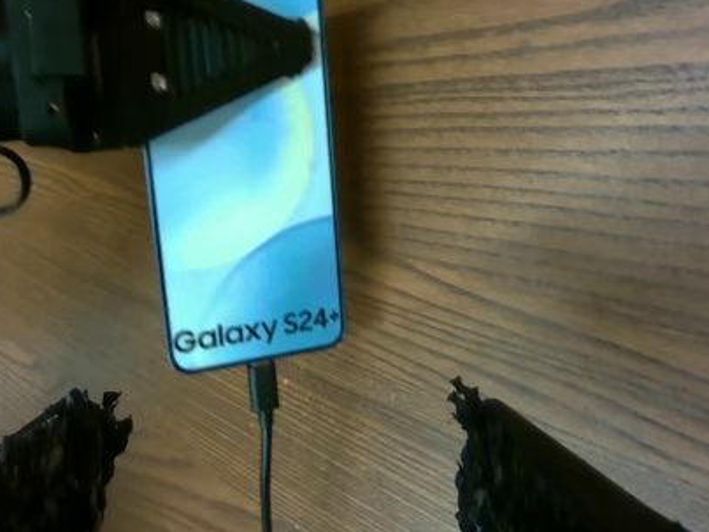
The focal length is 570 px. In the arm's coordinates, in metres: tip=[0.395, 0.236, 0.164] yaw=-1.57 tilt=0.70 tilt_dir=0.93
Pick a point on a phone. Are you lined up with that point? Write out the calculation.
Phone: pixel (239, 165)
Where the gripper would land, going straight down: (530, 291)
Offset right in the image: about -0.092 m
Offset up in the image: about 0.051 m
Image right, in the arm's axes = (cos(yaw), sin(yaw)) = (cos(-1.57), sin(-1.57)) = (0.001, -1.000)
Image up, in the arm's axes = (-sin(yaw), cos(yaw)) = (1.000, 0.001)
Move = offset right * image right + offset up * image up = -0.092 * (0.001, -1.000) + 0.051 * (1.000, 0.001) = (0.051, 0.092) m
Target = tip + move = (0.395, 0.236) + (0.051, 0.092) = (0.446, 0.328) m
Length of the move = sqrt(0.051^2 + 0.092^2) = 0.105 m
Lined up (within 0.02 m)? 0.105 >= 0.02, so no
